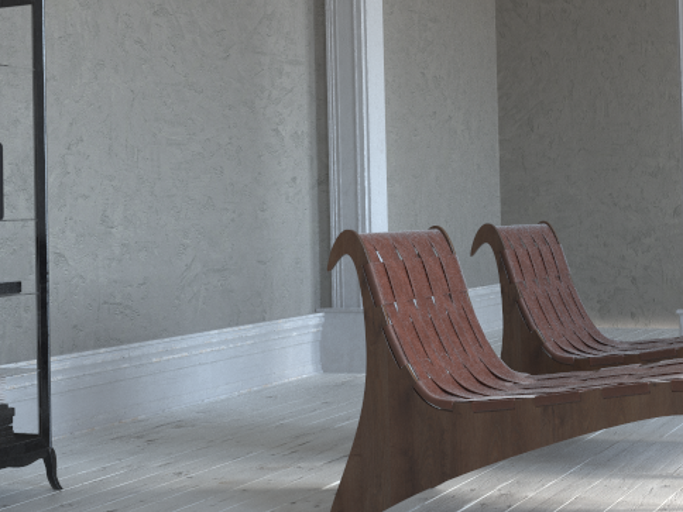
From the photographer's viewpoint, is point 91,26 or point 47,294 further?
point 91,26

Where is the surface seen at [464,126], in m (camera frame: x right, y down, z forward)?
(0.77, -0.81, 7.74)

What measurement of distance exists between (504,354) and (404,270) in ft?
2.47

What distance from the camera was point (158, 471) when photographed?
388 centimetres

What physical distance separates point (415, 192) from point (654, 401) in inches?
179

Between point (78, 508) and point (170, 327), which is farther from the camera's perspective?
point (170, 327)

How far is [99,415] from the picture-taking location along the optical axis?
4.76 metres

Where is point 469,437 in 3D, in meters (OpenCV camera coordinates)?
(0.29, 0.41, 2.85)

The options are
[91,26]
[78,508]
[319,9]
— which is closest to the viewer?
[78,508]

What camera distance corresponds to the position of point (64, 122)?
4.63 metres

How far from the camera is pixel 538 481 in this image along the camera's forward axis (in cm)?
345

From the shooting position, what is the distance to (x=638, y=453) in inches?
149

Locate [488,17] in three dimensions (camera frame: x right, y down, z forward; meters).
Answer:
(0.96, -1.57, 8.10)

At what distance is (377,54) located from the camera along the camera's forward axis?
6.11m

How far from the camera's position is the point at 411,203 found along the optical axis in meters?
7.07

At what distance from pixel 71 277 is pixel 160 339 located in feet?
1.69

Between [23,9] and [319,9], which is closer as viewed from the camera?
[23,9]

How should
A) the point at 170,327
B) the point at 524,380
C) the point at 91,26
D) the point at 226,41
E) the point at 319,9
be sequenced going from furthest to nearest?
the point at 319,9
the point at 226,41
the point at 170,327
the point at 91,26
the point at 524,380

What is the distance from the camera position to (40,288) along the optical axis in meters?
3.63

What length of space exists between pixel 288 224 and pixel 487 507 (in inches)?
115

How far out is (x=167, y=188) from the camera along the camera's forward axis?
5.14 metres

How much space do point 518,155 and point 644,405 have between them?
18.4ft

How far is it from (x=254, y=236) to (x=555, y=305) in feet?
6.91
